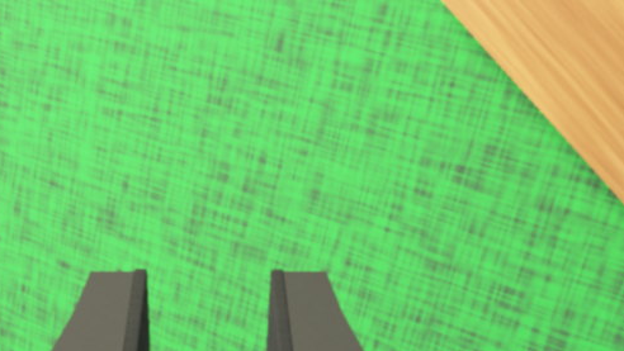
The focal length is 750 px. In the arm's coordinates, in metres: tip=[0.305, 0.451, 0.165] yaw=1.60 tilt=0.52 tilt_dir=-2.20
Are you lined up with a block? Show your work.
Block: at (620, 81)
Spot straight below the gripper: (379, 146)
Gap right in the image ≈ 0.066 m
Gap up in the image ≈ 0.027 m
Image right, in the arm's axes = (cos(yaw), sin(yaw)) = (cos(1.60), sin(1.60)) = (-0.029, 1.000)
Image up, in the arm's axes = (-sin(yaw), cos(yaw)) = (-1.000, -0.029)
Move = gap right × image right + gap up × image up = 0.066 × (-0.029, 1.000) + 0.027 × (-1.000, -0.029) = (-0.029, 0.065) m
Goal = tip + move = (0.305, 0.451) + (-0.029, 0.065) = (0.276, 0.516) m
Distance to move = √((-0.029)² + 0.065²) = 0.071 m
Lined up (within 0.02 m)? 0.071 ≥ 0.02, so no
